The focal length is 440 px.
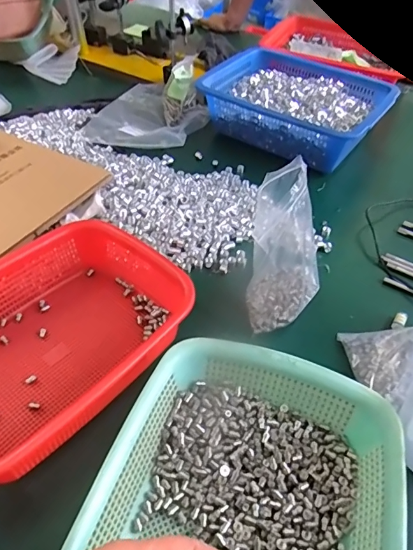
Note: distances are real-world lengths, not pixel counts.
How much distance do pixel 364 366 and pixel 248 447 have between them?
0.545 ft

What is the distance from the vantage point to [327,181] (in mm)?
760

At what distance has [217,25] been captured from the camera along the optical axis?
47.14 inches

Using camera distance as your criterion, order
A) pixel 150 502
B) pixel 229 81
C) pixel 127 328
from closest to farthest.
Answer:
1. pixel 150 502
2. pixel 127 328
3. pixel 229 81

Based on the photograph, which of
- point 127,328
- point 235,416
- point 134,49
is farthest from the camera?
point 134,49

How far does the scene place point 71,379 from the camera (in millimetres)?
466

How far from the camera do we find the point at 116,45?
1.048m

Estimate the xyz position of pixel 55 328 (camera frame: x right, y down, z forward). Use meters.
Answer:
(-0.175, 0.063, 0.511)

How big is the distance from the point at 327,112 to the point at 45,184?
482 mm

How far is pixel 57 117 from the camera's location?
2.728ft

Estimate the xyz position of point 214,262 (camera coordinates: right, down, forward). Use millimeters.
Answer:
(11, -17, 602)

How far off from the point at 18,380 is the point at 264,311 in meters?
0.284

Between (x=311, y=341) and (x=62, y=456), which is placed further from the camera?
(x=311, y=341)

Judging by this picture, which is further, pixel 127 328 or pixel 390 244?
pixel 390 244

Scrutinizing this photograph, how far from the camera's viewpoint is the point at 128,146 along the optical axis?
2.539 ft

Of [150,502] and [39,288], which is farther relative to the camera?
[39,288]

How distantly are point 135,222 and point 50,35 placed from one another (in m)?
0.723

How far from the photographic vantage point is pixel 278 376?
42.1cm

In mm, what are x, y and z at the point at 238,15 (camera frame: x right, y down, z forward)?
(86, -696, 1178)

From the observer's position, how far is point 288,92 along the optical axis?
2.685 feet

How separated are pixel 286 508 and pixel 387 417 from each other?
0.379 ft

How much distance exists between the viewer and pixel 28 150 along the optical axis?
0.692m

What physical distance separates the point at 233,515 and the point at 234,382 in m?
0.116
